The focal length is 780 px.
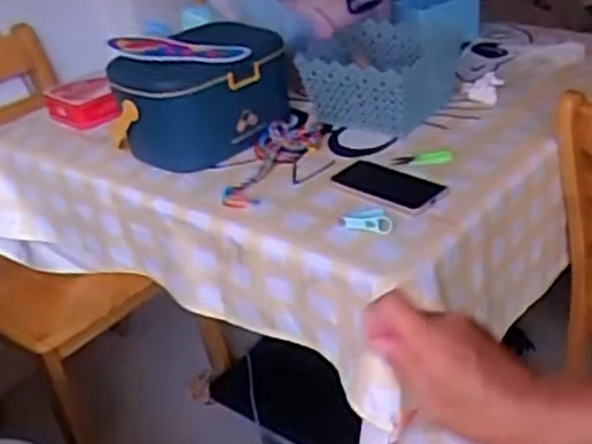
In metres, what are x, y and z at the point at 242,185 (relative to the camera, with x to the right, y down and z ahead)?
(-0.079, -0.056, 1.188)

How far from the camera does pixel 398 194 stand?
43.93 inches

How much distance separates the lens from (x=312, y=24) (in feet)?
4.720

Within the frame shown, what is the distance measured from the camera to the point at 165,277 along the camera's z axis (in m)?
1.276

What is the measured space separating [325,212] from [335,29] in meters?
0.480

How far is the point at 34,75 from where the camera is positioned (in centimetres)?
181.6

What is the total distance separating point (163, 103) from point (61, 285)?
65.9cm

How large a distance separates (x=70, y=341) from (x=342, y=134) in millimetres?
669

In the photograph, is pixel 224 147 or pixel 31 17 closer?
pixel 224 147

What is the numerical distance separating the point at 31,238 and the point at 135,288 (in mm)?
251

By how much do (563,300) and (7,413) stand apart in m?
1.322

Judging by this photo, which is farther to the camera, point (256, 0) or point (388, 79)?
point (256, 0)

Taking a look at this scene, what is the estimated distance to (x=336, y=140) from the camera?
4.447 feet

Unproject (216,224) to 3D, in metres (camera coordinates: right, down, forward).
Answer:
(-0.110, 0.002, 1.119)

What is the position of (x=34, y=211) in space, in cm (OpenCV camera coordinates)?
(-45.9, -2.0, 145.2)

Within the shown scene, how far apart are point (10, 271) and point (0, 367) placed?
199mm

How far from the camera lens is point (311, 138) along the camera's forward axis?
1.303m

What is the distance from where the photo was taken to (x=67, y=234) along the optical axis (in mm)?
1488

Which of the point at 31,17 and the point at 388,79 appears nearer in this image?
the point at 388,79

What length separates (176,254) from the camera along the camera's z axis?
1.203 meters

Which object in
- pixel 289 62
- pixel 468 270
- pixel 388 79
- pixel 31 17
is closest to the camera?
pixel 468 270

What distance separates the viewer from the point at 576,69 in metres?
1.512

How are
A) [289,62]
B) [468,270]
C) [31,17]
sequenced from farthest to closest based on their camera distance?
[31,17] > [289,62] > [468,270]
